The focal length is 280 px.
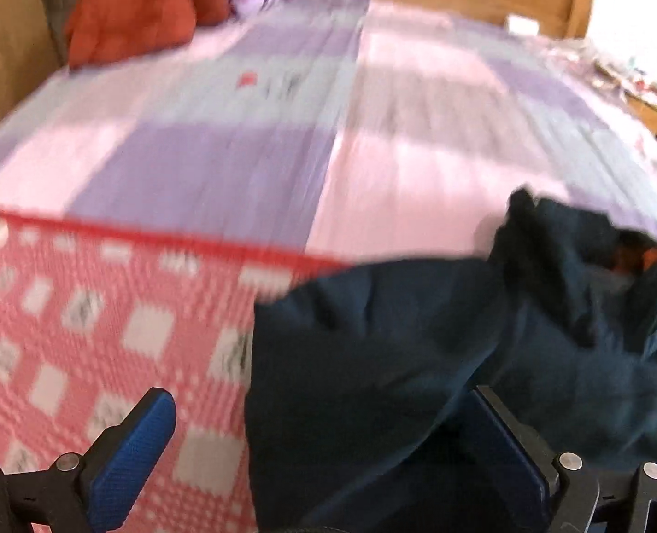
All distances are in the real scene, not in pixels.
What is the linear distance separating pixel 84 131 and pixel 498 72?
29.34 inches

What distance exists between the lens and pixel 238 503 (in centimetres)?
12.2

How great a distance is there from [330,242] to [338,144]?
12.2cm

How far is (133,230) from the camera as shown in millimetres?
219

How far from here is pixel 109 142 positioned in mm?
280

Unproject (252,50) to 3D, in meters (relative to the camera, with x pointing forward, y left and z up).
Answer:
(0.422, 0.132, 0.389)

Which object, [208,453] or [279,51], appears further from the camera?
[279,51]

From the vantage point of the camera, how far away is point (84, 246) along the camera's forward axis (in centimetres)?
20.5

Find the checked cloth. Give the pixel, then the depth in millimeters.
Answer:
(89, 325), 168 millimeters

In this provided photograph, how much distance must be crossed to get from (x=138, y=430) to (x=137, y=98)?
0.469 meters

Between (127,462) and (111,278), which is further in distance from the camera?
(111,278)

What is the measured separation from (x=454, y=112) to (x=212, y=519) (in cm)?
47.2

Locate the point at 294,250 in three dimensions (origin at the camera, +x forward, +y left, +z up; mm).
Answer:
(216, 25, 12)

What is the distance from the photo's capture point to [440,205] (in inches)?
9.66

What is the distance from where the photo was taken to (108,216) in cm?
22.5

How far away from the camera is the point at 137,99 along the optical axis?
334mm

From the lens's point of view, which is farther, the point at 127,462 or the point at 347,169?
the point at 347,169

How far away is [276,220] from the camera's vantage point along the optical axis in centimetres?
23.2

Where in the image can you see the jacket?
(412, 343)
